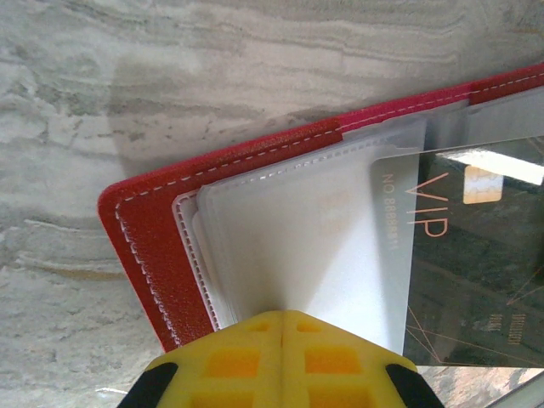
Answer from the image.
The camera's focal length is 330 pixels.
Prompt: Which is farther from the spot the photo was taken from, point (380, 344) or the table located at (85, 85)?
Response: Point (380, 344).

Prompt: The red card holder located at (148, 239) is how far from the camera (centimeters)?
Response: About 7.6 cm.

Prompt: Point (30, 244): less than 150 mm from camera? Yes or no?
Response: Yes.

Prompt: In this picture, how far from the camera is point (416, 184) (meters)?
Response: About 0.088 m.

